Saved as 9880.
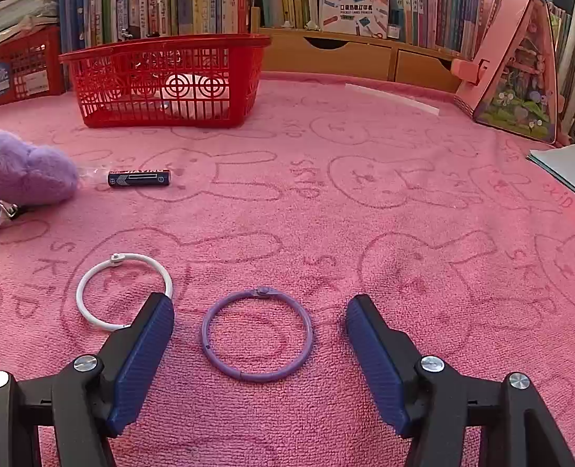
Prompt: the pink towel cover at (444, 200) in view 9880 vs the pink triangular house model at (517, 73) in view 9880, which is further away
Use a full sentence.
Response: Between the pink towel cover at (444, 200) in view 9880 and the pink triangular house model at (517, 73) in view 9880, the object deeper in the scene is the pink triangular house model.

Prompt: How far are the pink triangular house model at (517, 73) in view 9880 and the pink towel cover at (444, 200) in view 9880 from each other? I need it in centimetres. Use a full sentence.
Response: distance from the pink triangular house model at (517, 73) in view 9880 to the pink towel cover at (444, 200) in view 9880 is roughly 36.5 cm

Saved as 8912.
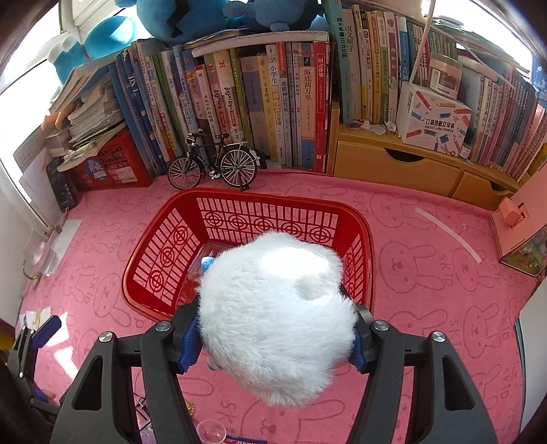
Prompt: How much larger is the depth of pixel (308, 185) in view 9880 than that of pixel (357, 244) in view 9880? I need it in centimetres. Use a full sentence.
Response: The difference in camera distance, pixel (308, 185) in view 9880 minus pixel (357, 244) in view 9880, is 4.4 cm.

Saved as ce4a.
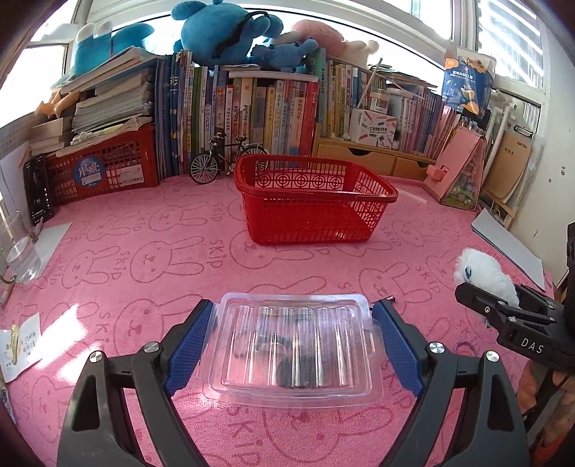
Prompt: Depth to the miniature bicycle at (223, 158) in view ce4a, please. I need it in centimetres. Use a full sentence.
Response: In camera coordinates, the miniature bicycle at (223, 158) in view ce4a has a depth of 43.7 cm.

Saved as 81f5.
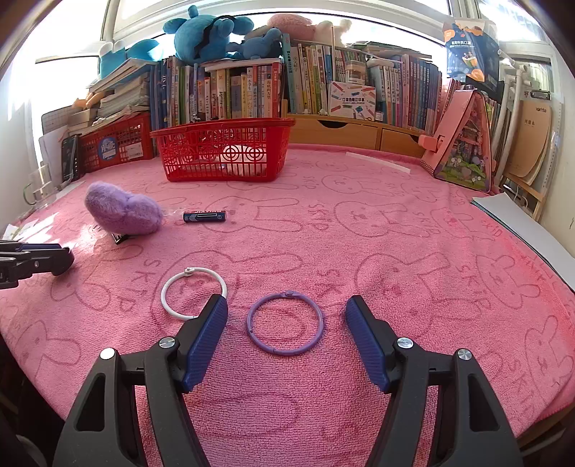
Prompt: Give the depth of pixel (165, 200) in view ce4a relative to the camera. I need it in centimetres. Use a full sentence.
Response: The distance from the camera to pixel (165, 200) in view ce4a is 36.6 cm.

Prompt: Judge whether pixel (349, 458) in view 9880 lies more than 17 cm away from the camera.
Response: No.

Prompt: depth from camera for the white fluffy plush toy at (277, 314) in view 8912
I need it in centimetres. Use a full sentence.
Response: The distance from the camera to the white fluffy plush toy at (277, 314) in view 8912 comes out to 7.4 cm.

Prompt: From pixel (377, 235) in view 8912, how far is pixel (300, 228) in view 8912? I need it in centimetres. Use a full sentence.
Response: As the crow flies, pixel (377, 235) in view 8912 to pixel (300, 228) in view 8912 is 12.3 cm.

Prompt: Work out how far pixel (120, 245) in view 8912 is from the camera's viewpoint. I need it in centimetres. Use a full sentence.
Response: The distance between the lens and pixel (120, 245) in view 8912 is 29.6 cm.

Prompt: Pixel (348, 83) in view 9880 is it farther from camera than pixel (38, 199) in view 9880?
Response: Yes.

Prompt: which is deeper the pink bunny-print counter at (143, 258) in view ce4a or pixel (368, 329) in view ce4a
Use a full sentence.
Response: Of the pink bunny-print counter at (143, 258) in view ce4a and pixel (368, 329) in view ce4a, the camera is farther from the pink bunny-print counter at (143, 258) in view ce4a.

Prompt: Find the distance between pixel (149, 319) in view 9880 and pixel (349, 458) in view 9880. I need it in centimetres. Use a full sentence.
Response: A straight line from pixel (149, 319) in view 9880 to pixel (349, 458) in view 9880 would be 7.7 cm long.

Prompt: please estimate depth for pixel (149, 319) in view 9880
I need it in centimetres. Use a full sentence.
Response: From the lens, pixel (149, 319) in view 9880 is about 9.2 cm away.

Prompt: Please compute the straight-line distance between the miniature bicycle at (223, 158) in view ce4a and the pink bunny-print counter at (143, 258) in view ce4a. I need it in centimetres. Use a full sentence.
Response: The segment joining the miniature bicycle at (223, 158) in view ce4a and the pink bunny-print counter at (143, 258) in view ce4a has a length of 27.7 cm.

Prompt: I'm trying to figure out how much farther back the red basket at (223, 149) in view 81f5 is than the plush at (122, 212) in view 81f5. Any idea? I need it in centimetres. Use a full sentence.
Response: Subtracting the depth of the plush at (122, 212) in view 81f5 from that of the red basket at (223, 149) in view 81f5 gives 12.6 cm.

